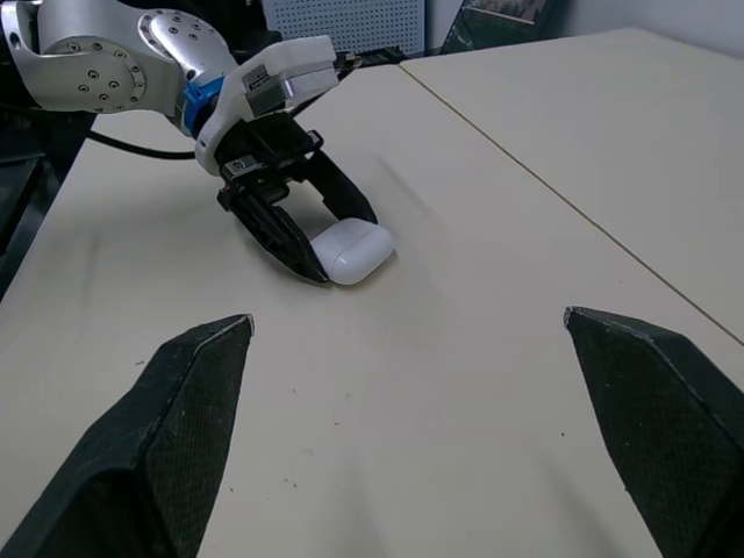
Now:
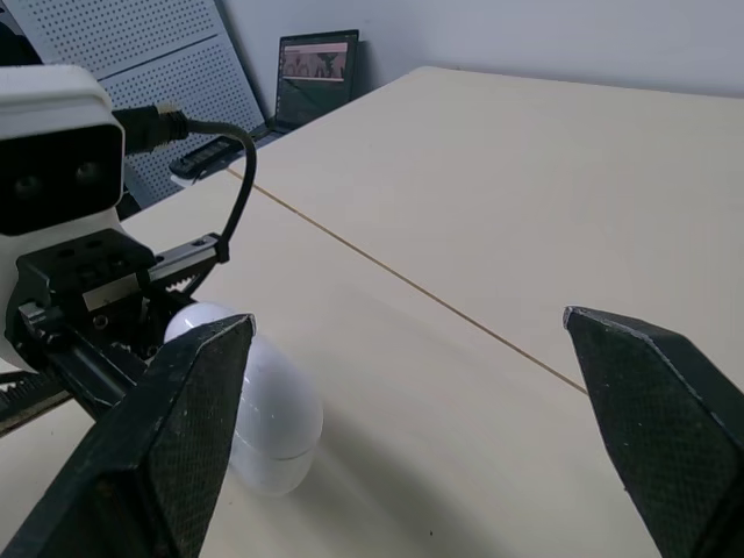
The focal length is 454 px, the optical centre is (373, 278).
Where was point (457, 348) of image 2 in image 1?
[624, 299]
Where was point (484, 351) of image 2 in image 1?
[657, 312]
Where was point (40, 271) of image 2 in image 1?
moved
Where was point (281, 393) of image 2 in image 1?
moved
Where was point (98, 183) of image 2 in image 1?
moved
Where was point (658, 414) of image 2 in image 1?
on the gripper
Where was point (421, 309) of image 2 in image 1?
[587, 250]
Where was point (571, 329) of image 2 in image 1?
on the gripper
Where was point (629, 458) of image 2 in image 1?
on the gripper
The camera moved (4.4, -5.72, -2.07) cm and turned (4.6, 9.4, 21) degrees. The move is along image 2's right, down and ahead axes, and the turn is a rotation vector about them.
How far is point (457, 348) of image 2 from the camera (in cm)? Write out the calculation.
In image 1: (624, 299)
Lens distortion: small
Corrected for the turn = (624, 299) rotated by (-4.6, -9.4, -21) degrees = (533, 260)
Shift in y = 260 - 348 = -88 px
Pixels from centre = 260 - 278 = -18 px
Depth = (focal length * move down - pixels from centre * move ahead) / shift = (454 * (-5.72) - (-18) * (-2.07)) / (-88) = (-2596.88 - 37.26) / (-88) = -2634.14 / (-88) = 29.9 cm
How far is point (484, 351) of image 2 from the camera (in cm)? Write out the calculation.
In image 1: (657, 312)
Lens distortion: small
Corrected for the turn = (657, 312) rotated by (-4.6, -9.4, -21) degrees = (564, 261)
Shift in y = 261 - 351 = -90 px
Pixels from centre = 261 - 278 = -17 px
Depth = (focal length * move down - pixels from centre * move ahead) / shift = (454 * (-5.72) - (-17) * (-2.07)) / (-90) = (-2596.88 - 35.19) / (-90) = -2632.07 / (-90) = 29.2 cm
